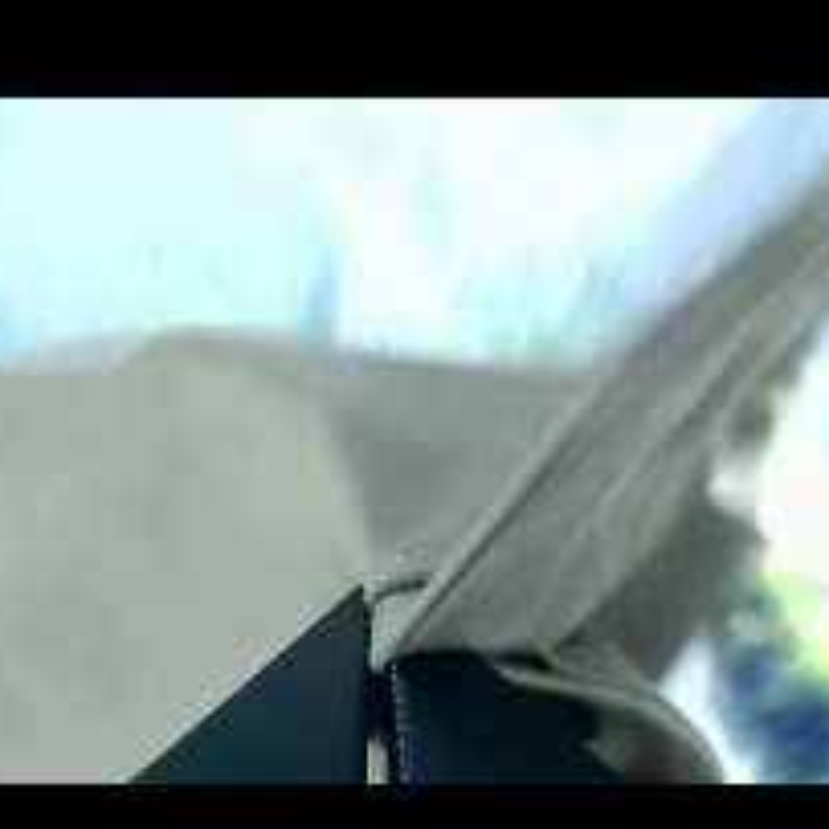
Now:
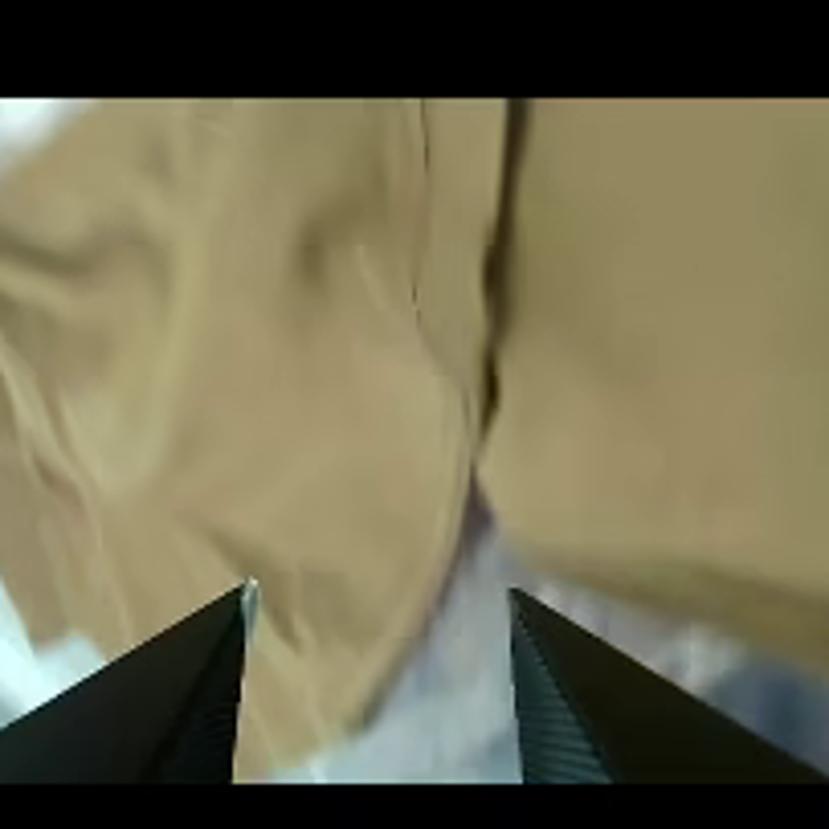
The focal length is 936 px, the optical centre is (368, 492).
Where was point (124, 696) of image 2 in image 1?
on the gripper
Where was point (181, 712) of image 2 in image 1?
on the gripper
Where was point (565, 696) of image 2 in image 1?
on the gripper
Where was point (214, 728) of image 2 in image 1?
on the gripper
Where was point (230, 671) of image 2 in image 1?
on the gripper
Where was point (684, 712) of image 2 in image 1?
on the gripper
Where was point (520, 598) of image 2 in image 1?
on the gripper
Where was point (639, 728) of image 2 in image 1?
on the gripper
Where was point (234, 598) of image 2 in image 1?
on the gripper
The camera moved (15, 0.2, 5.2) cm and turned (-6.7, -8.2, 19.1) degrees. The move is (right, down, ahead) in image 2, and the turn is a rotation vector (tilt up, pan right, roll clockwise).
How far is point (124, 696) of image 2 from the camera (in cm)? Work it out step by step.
Match in image 1: it moves with the camera, so can't triangulate
Depth ≈ 14.3 cm
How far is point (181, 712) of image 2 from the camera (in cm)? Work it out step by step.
Match in image 1: it moves with the camera, so can't triangulate
Depth ≈ 15.0 cm
